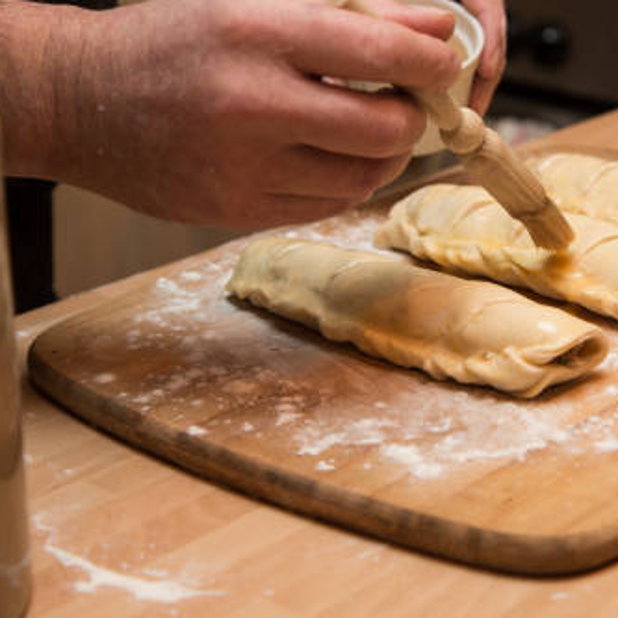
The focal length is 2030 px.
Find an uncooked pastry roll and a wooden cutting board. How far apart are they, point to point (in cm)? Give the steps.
Uncooked pastry roll: at (420, 316), depth: about 80.8 cm
Wooden cutting board: at (550, 440), depth: about 74.1 cm
Gap in the image plane: about 6.7 cm
Depth gap = 80.8 - 74.1 = 6.7 cm
Total distance = sqrt(gap in the image plane^2 + depth gap^2) = sqrt(6.7^2 + 6.7^2) = 9.5 cm
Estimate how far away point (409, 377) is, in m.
0.79
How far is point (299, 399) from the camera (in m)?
0.77
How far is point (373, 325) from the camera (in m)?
0.81
